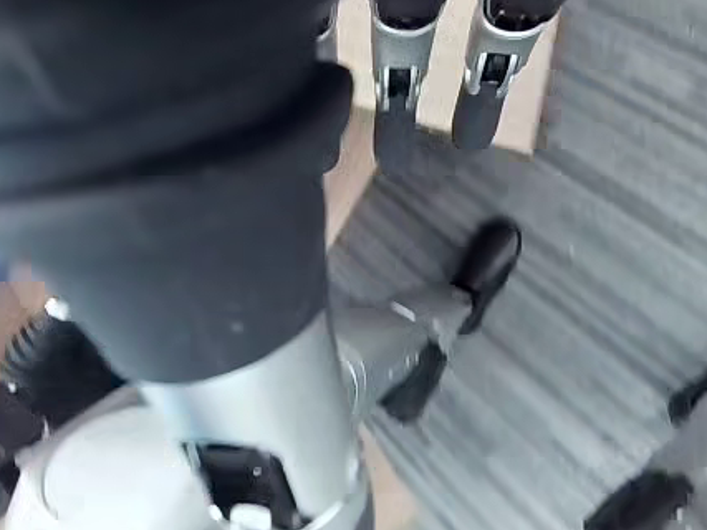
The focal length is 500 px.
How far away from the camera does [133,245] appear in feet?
0.257

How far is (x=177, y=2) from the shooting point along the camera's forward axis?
44 mm

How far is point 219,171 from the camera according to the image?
2.83 inches

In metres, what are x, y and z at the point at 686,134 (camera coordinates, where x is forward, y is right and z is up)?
(0.589, 0.379, 0.148)

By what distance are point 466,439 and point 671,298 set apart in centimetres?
33.9

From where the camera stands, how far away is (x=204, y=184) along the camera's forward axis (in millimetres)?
73

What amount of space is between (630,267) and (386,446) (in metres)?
0.462

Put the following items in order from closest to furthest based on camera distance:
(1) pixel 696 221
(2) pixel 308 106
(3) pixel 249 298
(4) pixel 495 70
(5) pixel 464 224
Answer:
(2) pixel 308 106
(3) pixel 249 298
(4) pixel 495 70
(1) pixel 696 221
(5) pixel 464 224

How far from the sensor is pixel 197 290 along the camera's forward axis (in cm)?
9.0

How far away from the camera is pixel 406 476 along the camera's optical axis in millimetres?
817

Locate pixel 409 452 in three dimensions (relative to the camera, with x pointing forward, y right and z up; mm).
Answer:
(812, 90, -306)

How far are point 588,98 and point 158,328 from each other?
67.4 centimetres

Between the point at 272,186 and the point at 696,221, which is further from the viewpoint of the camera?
the point at 696,221

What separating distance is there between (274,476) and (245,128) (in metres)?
0.117

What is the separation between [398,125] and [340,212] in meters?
0.672

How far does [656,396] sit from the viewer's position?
2.029ft

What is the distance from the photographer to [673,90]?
593mm

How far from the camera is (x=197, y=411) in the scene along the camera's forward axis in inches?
4.75

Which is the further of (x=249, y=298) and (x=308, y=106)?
(x=249, y=298)

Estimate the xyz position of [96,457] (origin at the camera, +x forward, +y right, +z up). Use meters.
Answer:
(0.206, -0.109, -0.082)

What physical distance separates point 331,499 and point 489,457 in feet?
2.084

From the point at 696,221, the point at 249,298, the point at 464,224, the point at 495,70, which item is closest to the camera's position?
the point at 249,298
